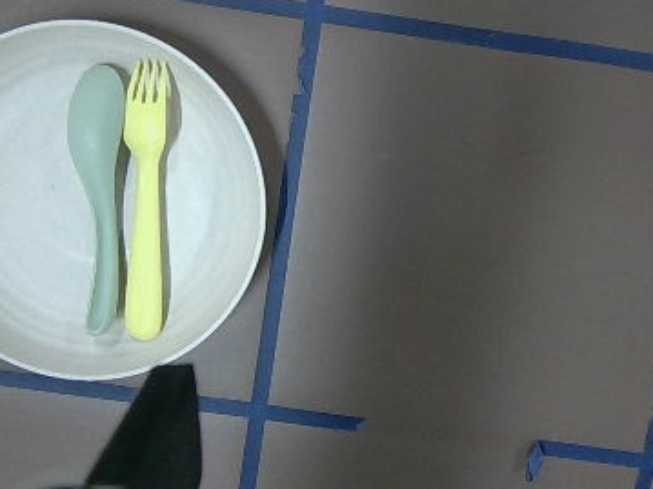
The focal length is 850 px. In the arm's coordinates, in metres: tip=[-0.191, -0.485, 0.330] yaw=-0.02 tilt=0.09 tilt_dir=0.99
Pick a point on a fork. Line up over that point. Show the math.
Fork: at (146, 104)
Where the gripper would land: (396, 169)
Error right in the image ≈ -0.135 m
Error up in the image ≈ 0.041 m
Image right, in the arm's axes = (cos(yaw), sin(yaw)) = (cos(-0.02), sin(-0.02)) = (1.000, -0.020)
Image up, in the arm's axes = (-sin(yaw), cos(yaw)) = (0.020, 1.000)
Move = error right × image right + error up × image up = -0.135 × (1.000, -0.020) + 0.041 × (0.020, 1.000) = (-0.134, 0.044) m
Target = tip + move = (-0.191, -0.485) + (-0.134, 0.044) = (-0.325, -0.441) m
Length of the move = √((-0.134)² + 0.044²) = 0.141 m
Already lined up (within 0.02 m)? 0.141 ≥ 0.02, so no
